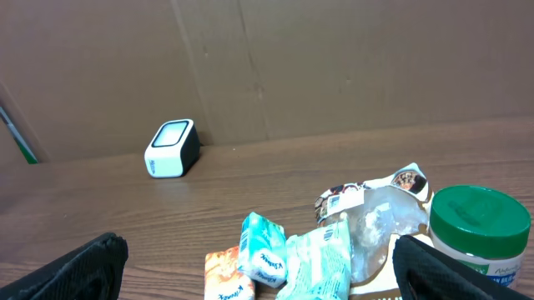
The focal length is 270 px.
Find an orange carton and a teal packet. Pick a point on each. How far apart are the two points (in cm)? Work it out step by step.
Orange carton: at (227, 275), depth ~ 28.5 cm
Teal packet: at (263, 249), depth ~ 29.1 cm
Gap in the image plane ~ 4.6 cm
Depth gap = 29.1 - 28.5 = 0.6 cm
Total distance = sqrt(gap in the image plane**2 + depth gap**2) = sqrt(4.6**2 + 0.6**2) = 4.6 cm
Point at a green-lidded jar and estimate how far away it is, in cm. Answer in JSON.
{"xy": [480, 232], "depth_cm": 20.5}
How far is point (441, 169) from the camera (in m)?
0.418
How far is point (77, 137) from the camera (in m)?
0.813
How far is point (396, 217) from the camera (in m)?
0.291
